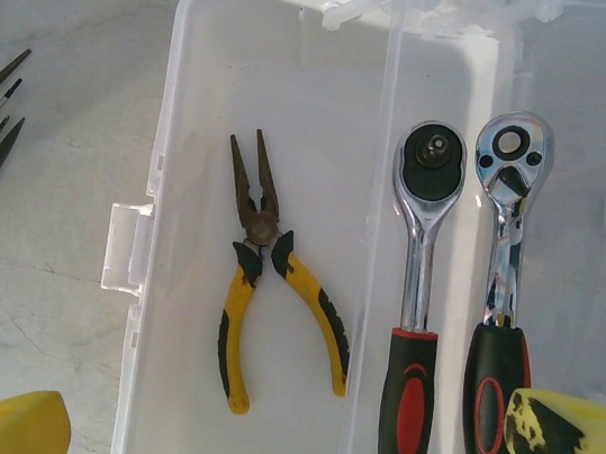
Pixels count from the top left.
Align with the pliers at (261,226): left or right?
My answer: left.
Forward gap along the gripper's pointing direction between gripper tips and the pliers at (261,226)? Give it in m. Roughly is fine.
Close to 0.17 meters.
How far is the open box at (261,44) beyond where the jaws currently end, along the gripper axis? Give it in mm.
Around 230 millimeters to go.
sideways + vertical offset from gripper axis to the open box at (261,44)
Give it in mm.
Move 14 millimeters left and 65 millimeters up.
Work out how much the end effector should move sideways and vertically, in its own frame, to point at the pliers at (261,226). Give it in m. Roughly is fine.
The gripper should go 0.01 meters left and 0.03 meters down.
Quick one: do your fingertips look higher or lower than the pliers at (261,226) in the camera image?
The fingertips are lower in the camera image.
